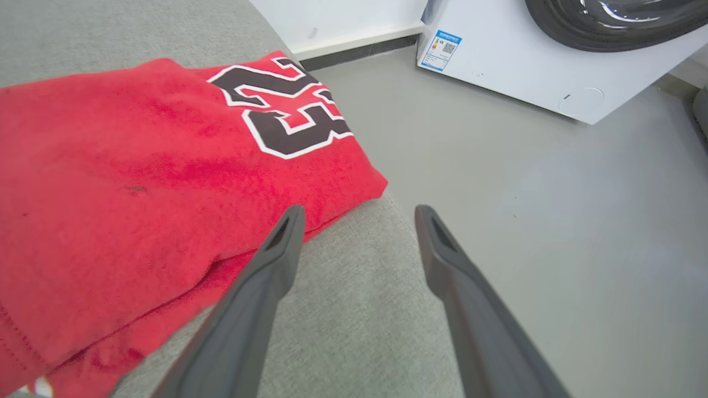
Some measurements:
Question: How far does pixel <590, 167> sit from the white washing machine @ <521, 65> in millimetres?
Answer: 374 millimetres

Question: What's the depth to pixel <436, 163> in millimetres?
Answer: 734 millimetres

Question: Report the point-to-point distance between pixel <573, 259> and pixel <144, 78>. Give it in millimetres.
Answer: 847 millimetres

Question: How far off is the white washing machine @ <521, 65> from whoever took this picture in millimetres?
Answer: 784 millimetres

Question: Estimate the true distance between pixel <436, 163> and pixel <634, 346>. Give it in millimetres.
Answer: 614 millimetres

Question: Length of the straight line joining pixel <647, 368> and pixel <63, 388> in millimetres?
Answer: 927 millimetres

